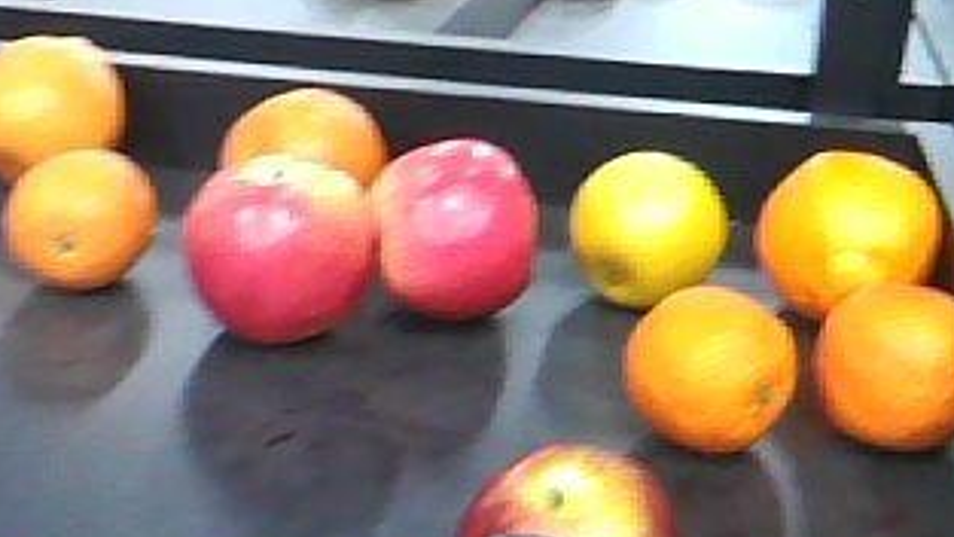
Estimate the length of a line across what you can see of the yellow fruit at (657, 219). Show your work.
Physical size: about 8.4 cm
Opposite edges: (577, 260), (719, 189)
Size in the image = sqrt((719 - 577)^2 + (260 - 189)^2) = 159 px
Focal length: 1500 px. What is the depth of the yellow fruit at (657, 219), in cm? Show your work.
Distance from the camera = focal length * physical size / size in the image = 1500 * 8.4 / 159 = 79.2 cm
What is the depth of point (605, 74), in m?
1.04
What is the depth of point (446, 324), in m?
0.80
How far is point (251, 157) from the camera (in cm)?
83.9
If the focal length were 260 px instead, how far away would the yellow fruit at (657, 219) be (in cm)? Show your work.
Distance from the camera = focal length * physical size / size in the image = 260 * 8.4 / 159 = 13.7 cm
